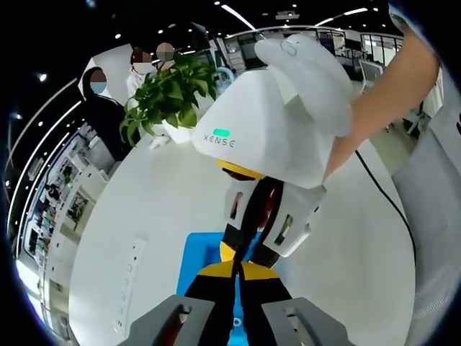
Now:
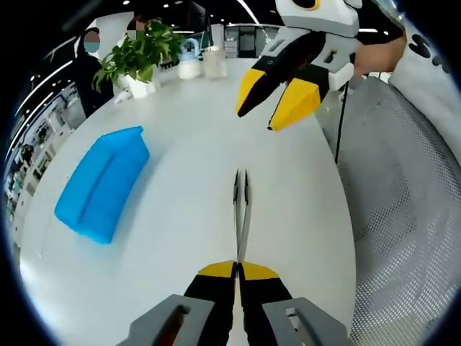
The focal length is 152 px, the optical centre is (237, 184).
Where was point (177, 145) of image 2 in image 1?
hidden
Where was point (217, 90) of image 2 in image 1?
hidden
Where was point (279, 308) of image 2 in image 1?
on the gripper
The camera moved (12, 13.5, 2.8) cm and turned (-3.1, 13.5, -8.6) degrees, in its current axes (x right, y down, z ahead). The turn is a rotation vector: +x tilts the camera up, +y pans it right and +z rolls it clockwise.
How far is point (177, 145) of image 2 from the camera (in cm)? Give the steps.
Match in image 1: hidden, so can't triangulate
Estimated depth ≈ 23.2 cm
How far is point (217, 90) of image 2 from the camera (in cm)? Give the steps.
Match in image 1: hidden, so can't triangulate
Estimated depth ≈ 38.4 cm
